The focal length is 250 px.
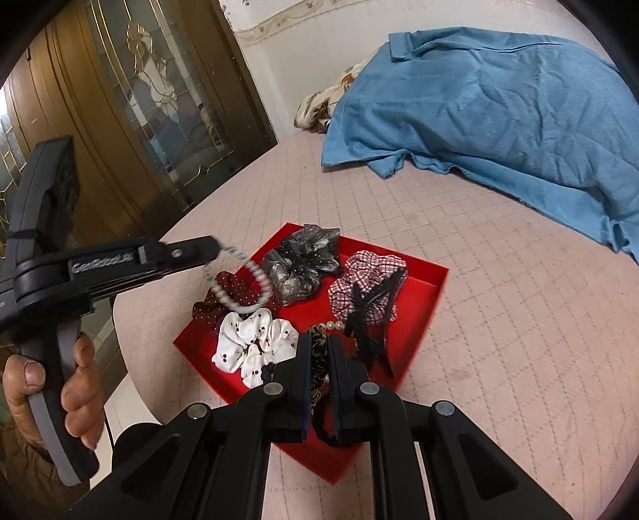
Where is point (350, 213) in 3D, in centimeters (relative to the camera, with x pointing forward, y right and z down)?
(39.5, 5.8, -10.5)

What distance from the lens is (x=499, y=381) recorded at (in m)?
0.173

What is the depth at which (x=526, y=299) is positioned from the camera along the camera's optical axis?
212 millimetres

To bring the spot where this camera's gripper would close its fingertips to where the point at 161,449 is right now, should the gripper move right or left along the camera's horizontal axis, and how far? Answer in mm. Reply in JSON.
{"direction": "left", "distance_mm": 44}

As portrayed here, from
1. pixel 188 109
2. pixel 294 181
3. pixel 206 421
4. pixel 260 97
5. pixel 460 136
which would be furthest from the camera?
pixel 260 97

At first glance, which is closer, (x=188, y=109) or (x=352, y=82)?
(x=352, y=82)

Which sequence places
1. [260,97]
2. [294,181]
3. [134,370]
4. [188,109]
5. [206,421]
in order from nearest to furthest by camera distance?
[206,421] → [134,370] → [294,181] → [188,109] → [260,97]

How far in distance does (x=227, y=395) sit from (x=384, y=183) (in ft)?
1.407

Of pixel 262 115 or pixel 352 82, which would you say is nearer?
pixel 352 82

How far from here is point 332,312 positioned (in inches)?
10.52

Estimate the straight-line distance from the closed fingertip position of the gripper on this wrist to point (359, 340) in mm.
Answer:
102

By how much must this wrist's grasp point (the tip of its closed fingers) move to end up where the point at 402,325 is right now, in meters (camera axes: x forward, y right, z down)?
(0.113, 0.090, 0.014)

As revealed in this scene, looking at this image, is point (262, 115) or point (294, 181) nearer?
point (294, 181)

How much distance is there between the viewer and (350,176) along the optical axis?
1.562 ft

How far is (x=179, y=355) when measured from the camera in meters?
0.286

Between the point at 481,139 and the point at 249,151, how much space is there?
99.6cm

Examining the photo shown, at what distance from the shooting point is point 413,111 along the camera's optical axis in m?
0.387

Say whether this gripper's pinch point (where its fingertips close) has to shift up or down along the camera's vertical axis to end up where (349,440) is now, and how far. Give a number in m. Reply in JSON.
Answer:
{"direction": "down", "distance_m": 0.017}

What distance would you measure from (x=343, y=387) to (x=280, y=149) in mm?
750

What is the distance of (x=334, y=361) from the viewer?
0.099 meters

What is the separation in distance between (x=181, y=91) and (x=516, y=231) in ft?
3.766

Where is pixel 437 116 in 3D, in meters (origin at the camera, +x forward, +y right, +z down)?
(0.360, 0.238, -0.312)

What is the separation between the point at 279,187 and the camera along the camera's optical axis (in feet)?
1.735

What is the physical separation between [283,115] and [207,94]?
402 millimetres

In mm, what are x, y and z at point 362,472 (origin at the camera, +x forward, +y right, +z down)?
(158, 40, 168)

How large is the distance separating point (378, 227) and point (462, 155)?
26.8cm

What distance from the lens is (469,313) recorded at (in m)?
0.230
